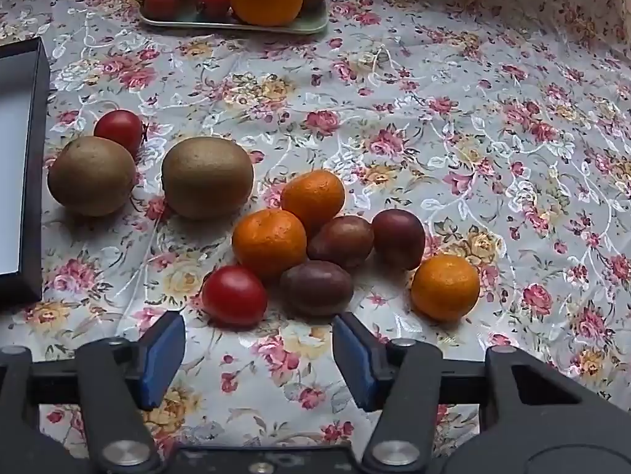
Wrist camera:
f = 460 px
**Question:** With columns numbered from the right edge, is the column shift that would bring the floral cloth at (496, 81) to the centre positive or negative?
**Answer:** positive

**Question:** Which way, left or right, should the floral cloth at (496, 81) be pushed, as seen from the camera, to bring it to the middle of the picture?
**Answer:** left

